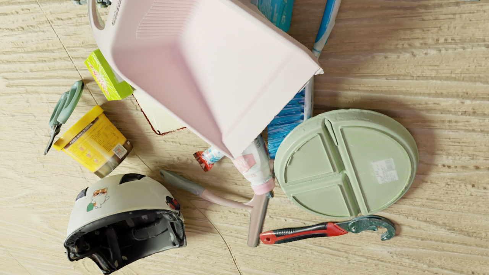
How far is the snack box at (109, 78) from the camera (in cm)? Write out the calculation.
Edges: (88, 56), (124, 98)
Actual span ≈ 9.8 cm
Span in pixels = √((124 - 88)² + (98 - 56)²) = 55 px
Focal length ≈ 350 px
Depth = focal length · actual span / span in pixels = 350 · 9.8 / 55 = 62.4 cm
